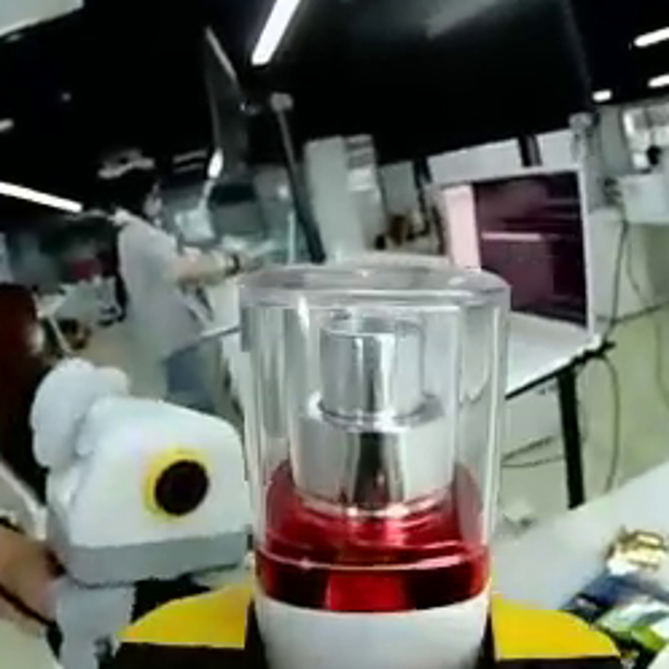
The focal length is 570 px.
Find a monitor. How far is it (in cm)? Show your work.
Pixel: (511, 227)
Endpoints: (510, 175), (520, 311)
Size in the image = √((520 - 510)² + (311 - 175)²) = 136 px
Actual size ≈ 20.9 cm
Depth = focal length · actual size / size in the image = 570 · 20.9 / 136 = 87.6 cm
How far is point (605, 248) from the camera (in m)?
3.627
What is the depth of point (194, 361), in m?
2.239
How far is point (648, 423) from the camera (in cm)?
222.9
